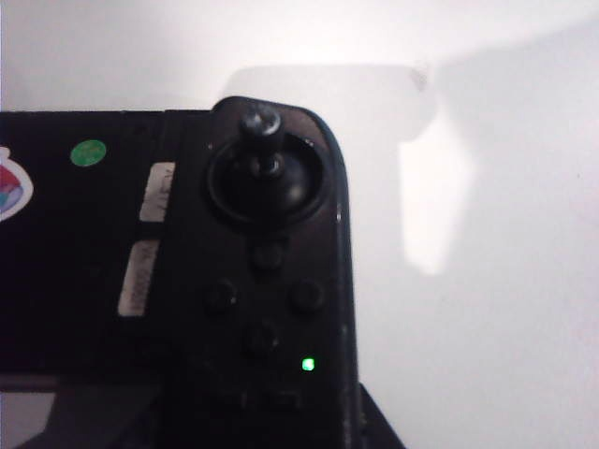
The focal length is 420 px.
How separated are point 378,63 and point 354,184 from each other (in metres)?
0.060

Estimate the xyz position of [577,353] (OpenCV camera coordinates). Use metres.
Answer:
(0.077, 0.037, 0.120)

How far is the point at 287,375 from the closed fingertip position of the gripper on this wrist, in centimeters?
2.0

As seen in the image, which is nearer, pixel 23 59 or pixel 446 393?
pixel 446 393

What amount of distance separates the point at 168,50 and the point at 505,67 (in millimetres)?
139

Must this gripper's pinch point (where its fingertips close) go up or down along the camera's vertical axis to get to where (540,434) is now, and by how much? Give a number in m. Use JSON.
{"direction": "down", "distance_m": 0.018}

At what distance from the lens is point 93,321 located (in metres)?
0.096

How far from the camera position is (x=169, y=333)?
0.287 feet

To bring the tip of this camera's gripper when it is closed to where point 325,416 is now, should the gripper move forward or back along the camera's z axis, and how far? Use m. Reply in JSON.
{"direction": "back", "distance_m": 0.020}

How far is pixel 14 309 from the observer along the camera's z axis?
3.88 inches

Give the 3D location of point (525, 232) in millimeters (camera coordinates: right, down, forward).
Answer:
(71, 3, 138)

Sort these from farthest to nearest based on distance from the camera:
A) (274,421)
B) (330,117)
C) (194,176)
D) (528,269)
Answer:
(330,117) → (528,269) → (194,176) → (274,421)

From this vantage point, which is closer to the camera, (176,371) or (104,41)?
(176,371)

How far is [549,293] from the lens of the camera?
0.128 metres

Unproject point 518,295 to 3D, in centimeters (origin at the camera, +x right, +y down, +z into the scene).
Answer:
(6.4, 2.2, 12.8)

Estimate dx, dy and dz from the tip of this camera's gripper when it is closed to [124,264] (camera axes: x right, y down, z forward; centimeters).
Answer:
(-3.4, -2.7, 0.7)

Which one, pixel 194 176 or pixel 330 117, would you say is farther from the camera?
pixel 330 117

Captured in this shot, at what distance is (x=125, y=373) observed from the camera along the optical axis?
9.0cm

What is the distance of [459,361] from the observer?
0.120m

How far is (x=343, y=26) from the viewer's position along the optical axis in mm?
185

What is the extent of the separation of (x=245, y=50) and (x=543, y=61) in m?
0.121

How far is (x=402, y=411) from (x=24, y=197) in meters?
0.116

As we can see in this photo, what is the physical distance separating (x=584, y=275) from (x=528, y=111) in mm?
65

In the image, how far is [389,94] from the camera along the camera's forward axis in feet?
0.545

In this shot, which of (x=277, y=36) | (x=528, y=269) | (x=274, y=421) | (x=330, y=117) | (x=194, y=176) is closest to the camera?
(x=274, y=421)

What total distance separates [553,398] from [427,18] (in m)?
0.154

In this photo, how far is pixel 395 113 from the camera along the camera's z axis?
162 millimetres
